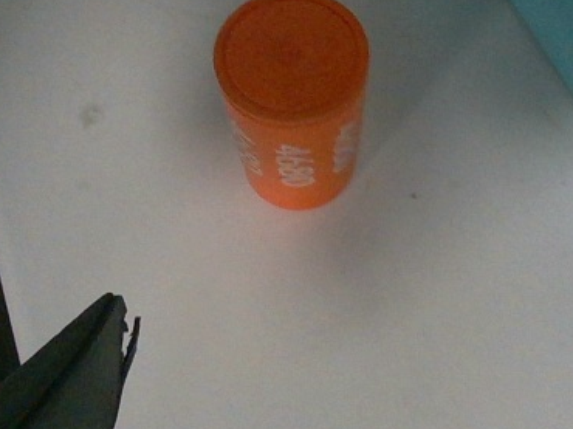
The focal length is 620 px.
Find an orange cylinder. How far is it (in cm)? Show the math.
Location: (291, 51)
Opposite edges: (232, 117), (365, 78)
Apparent span = sqrt((365 - 232)^2 + (117 - 78)^2) = 139 px
True span ≈ 4.0 cm
Depth = focal length * true span / apparent span = 620 * 4.0 / 139 = 17.8 cm
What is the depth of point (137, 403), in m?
0.216
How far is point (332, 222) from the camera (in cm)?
24.4
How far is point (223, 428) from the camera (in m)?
0.213
